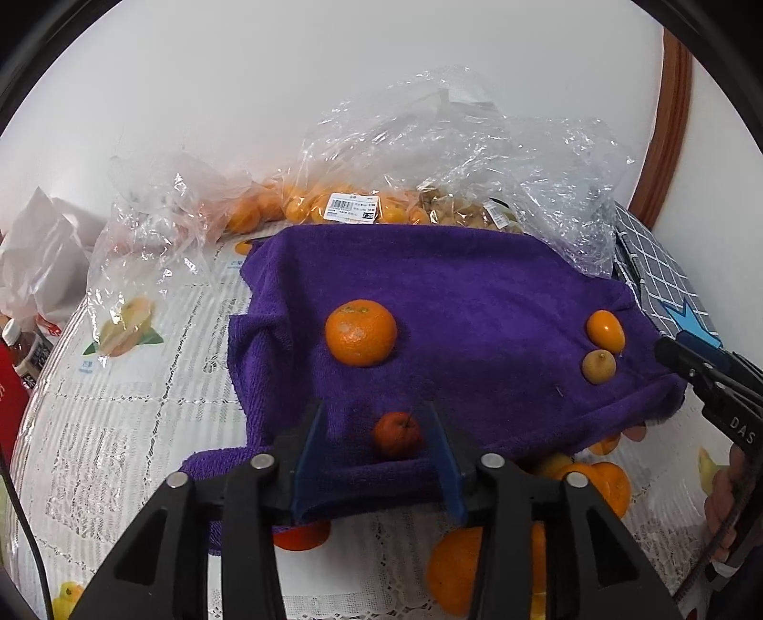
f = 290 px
If this picture were rotated 180 degrees, would the small orange fruit at (605, 332) end up to the left or right of the large orange mandarin at (361, 330)? left
If the image is turned a quarter turn clockwise, does the large orange mandarin at (361, 330) end up higher or lower than the small orange fruit at (605, 332)? higher
